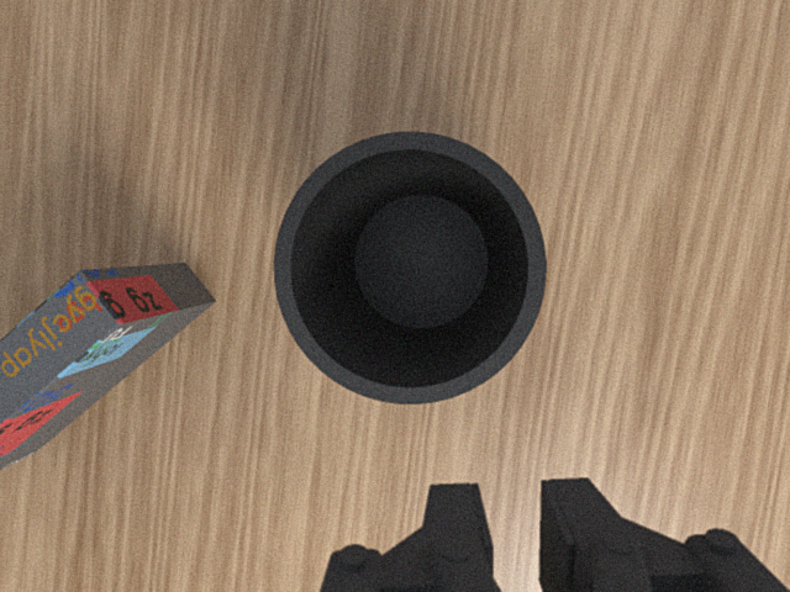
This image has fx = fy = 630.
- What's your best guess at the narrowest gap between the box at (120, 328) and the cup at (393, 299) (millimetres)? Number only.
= 44
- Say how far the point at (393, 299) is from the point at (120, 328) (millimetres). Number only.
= 95
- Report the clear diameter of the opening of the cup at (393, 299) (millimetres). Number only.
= 60
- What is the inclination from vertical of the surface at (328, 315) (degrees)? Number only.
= 3
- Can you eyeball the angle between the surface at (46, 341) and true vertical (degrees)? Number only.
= 90
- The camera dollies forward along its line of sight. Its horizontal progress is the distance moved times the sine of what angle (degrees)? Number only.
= 7
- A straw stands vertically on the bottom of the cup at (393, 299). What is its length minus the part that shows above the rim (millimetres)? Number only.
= 70
